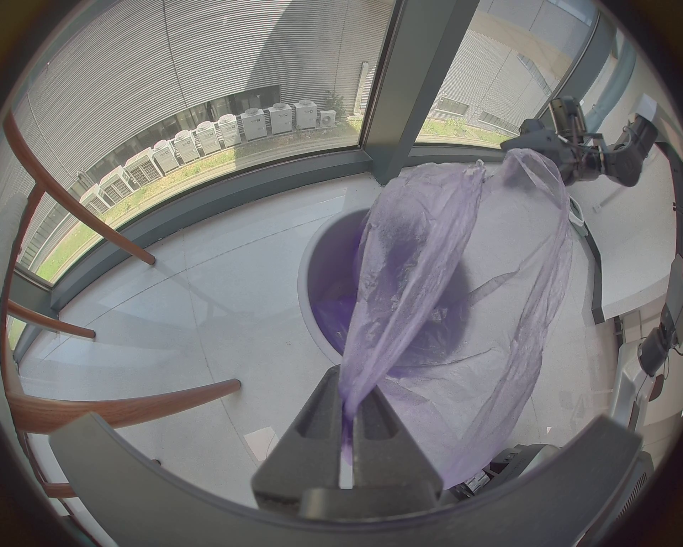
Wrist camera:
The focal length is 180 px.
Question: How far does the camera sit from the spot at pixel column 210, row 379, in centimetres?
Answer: 31.2 centimetres

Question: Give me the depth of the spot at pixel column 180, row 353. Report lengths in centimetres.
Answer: 31.5 centimetres

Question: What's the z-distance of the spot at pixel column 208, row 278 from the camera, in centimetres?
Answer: 38.8 centimetres

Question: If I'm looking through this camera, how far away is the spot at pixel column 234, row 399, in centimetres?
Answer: 30.7 centimetres

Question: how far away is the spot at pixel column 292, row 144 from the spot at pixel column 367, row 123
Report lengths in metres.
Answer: 0.240 metres

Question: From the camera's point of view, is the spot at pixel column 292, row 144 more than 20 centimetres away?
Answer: yes

